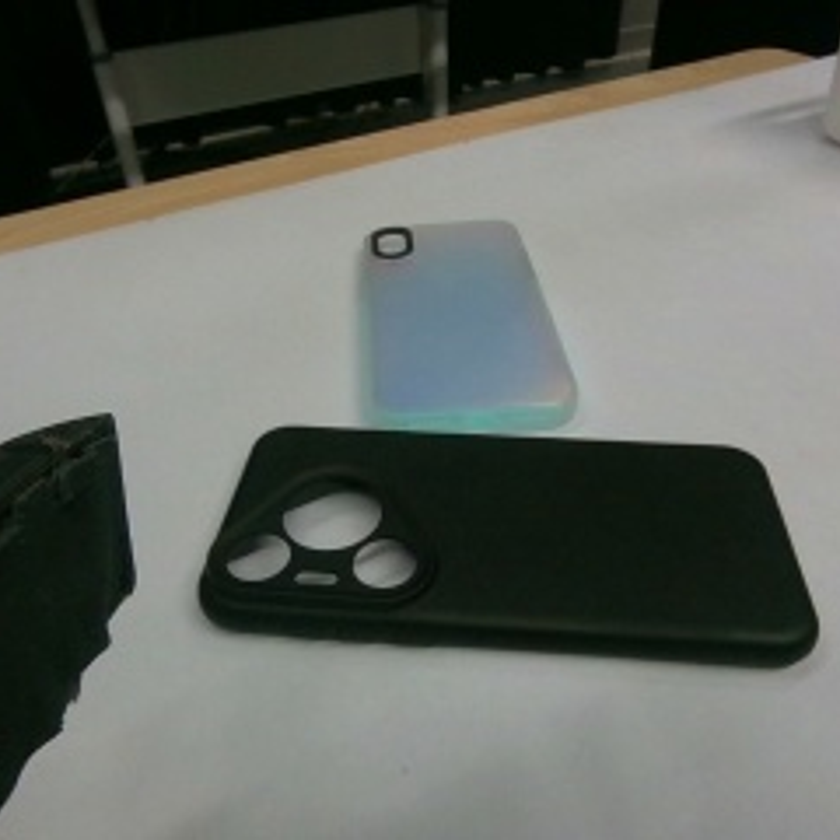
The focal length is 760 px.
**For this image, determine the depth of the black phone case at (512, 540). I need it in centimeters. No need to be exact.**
21 centimeters.

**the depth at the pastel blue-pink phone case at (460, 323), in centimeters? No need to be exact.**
31 centimeters.

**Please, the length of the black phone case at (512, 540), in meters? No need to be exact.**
0.16 meters.

